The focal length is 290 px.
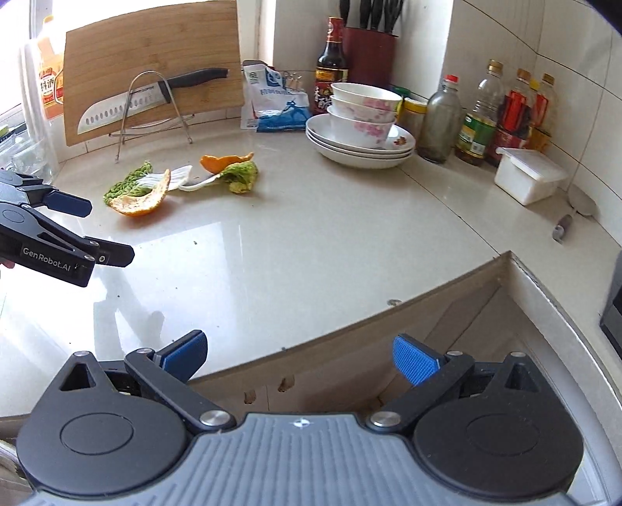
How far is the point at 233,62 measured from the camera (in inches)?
17.39

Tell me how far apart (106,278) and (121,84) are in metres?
0.39

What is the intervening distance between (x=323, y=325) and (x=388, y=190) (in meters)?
0.24

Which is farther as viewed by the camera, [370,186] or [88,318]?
[370,186]

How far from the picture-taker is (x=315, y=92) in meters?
0.53

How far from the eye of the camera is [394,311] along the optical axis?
0.25m

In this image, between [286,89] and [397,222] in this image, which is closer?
[397,222]

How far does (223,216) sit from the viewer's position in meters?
0.32

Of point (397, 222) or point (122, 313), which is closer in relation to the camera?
point (122, 313)

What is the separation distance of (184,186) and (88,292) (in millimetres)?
196

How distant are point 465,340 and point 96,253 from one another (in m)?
0.59

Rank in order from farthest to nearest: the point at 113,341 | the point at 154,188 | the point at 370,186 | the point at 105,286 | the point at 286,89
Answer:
the point at 286,89 > the point at 370,186 > the point at 154,188 > the point at 105,286 > the point at 113,341

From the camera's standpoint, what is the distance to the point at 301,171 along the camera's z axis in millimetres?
405

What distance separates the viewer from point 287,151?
1.482 feet

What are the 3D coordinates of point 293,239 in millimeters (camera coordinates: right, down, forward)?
(-8, -28, 297)

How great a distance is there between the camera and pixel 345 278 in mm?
264

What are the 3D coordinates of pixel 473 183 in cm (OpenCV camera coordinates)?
(31.5, -15.3, 44.4)

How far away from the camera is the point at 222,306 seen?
23.2 centimetres

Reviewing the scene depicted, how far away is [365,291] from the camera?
0.26 metres

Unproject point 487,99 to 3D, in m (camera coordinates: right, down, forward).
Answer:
(0.374, -0.337, 0.418)

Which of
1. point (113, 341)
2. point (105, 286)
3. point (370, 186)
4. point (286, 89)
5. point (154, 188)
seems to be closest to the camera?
point (113, 341)

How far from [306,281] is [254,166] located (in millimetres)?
159

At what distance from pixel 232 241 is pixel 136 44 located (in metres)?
0.45
